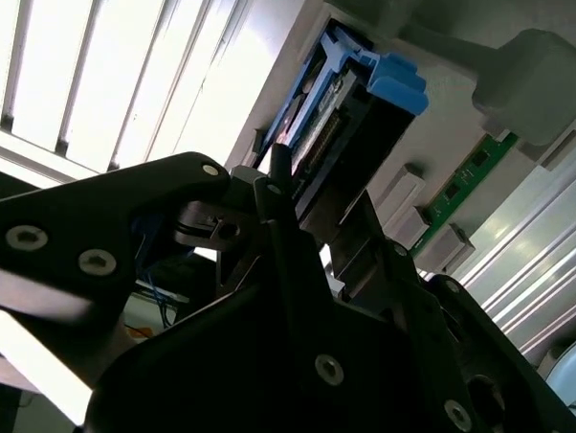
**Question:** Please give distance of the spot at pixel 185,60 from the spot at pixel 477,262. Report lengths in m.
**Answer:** 0.291 metres.

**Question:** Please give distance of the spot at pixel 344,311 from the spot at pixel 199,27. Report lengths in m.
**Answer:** 0.220 metres.

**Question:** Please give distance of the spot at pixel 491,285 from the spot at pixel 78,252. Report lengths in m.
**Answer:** 0.368 metres.

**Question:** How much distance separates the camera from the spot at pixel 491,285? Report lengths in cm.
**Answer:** 35.1 centimetres.

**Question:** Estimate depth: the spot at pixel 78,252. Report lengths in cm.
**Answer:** 6.8 centimetres.

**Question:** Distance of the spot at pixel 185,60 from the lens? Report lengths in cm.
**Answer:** 25.0 centimetres.

